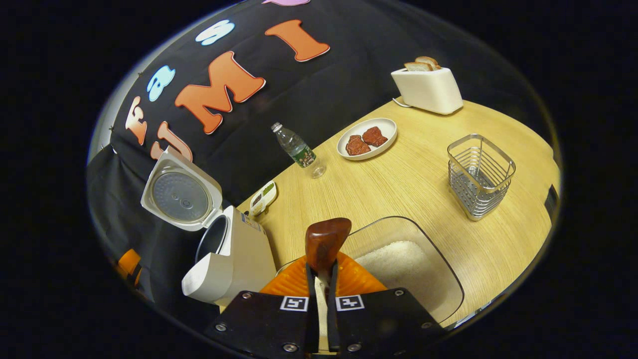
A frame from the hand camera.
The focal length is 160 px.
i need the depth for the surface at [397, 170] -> About 13.2 in.
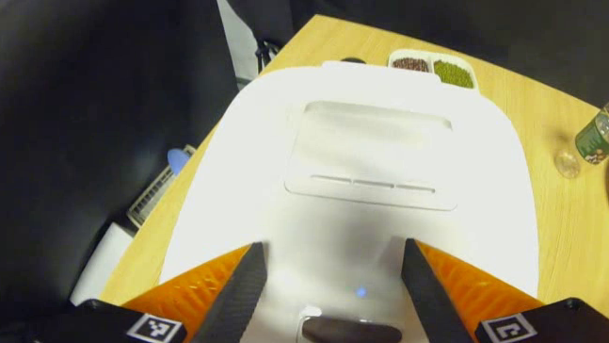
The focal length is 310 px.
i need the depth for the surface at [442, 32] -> About 20.7 in.
